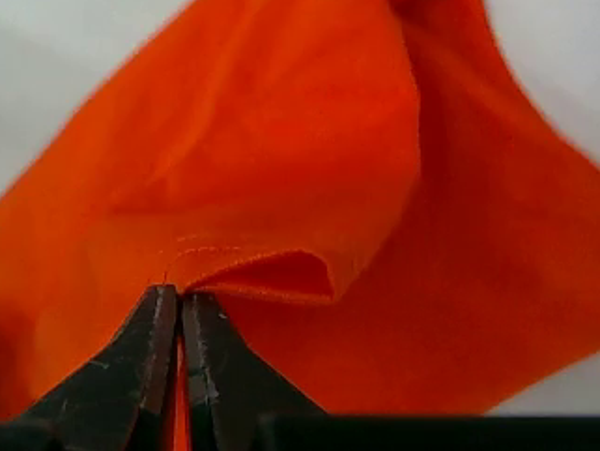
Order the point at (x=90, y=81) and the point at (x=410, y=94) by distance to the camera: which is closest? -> the point at (x=410, y=94)
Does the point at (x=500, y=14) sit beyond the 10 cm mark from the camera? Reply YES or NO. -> YES
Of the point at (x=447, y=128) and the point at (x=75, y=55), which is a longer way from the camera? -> the point at (x=75, y=55)
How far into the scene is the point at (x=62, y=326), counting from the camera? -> 29.4 cm
